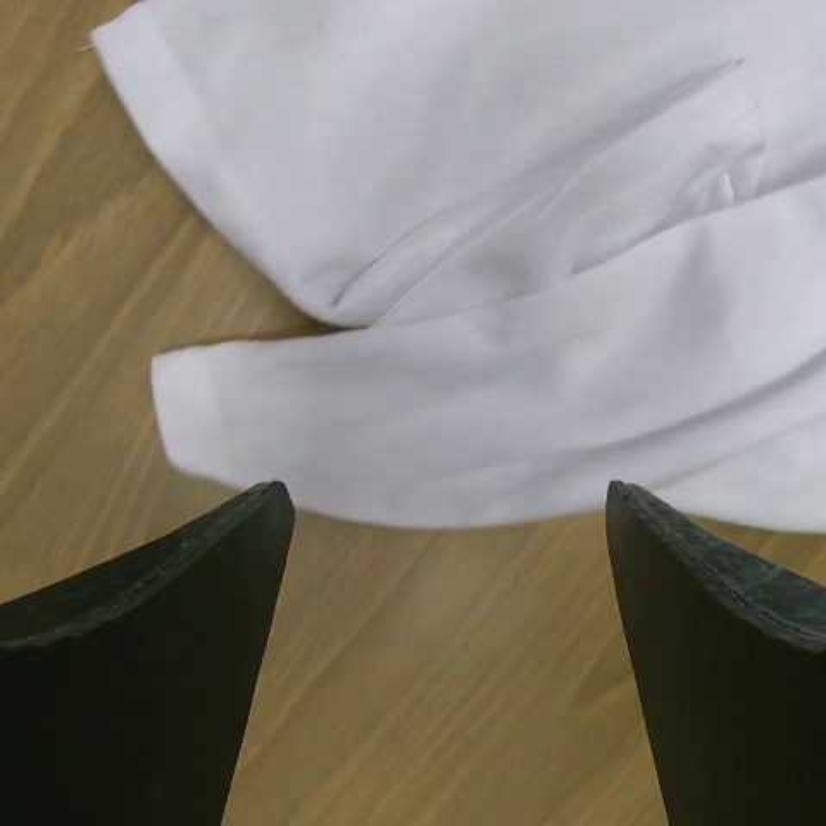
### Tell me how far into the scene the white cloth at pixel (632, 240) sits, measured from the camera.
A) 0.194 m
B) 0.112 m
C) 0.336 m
A

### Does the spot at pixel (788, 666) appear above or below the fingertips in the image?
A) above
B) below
B

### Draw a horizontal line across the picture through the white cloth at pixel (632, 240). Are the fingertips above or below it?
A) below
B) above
A

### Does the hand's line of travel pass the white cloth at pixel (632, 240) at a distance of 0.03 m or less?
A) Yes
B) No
B

